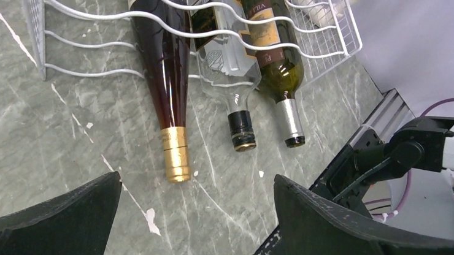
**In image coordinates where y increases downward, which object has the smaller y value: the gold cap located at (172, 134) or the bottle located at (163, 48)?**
the bottle

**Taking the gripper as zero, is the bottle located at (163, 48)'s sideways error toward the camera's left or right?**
left

